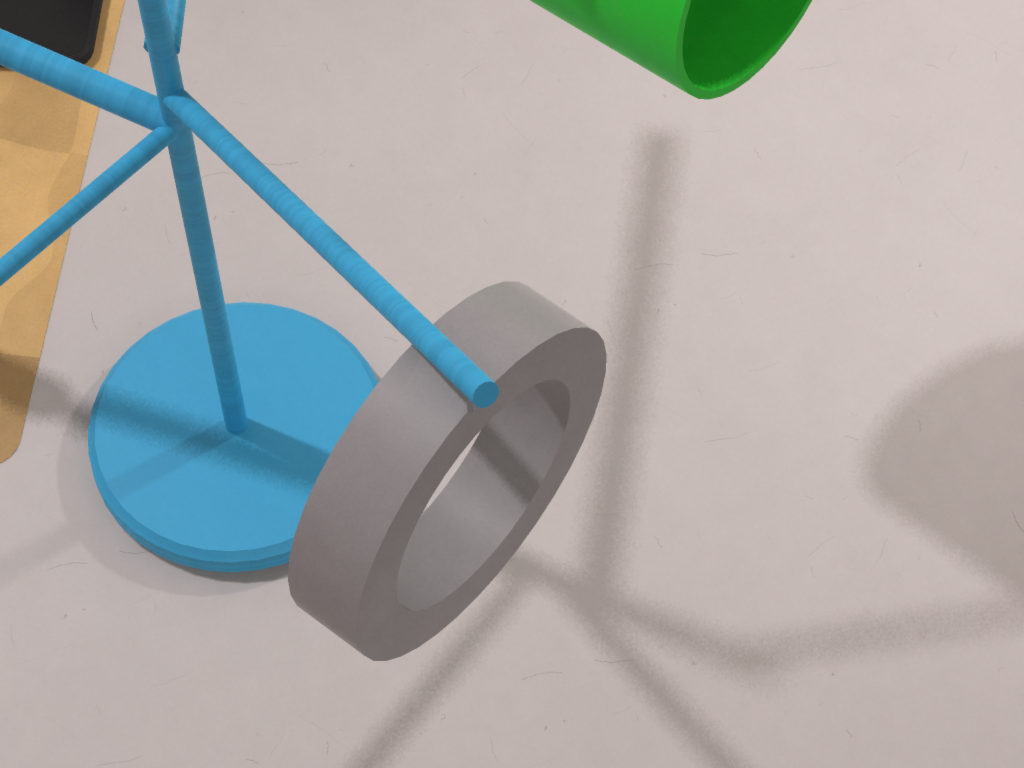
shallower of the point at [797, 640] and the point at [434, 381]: The point at [434, 381].
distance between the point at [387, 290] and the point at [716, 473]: 32 centimetres.
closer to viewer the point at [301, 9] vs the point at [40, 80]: The point at [40, 80].
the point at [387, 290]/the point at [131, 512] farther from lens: The point at [131, 512].
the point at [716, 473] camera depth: 100 centimetres.
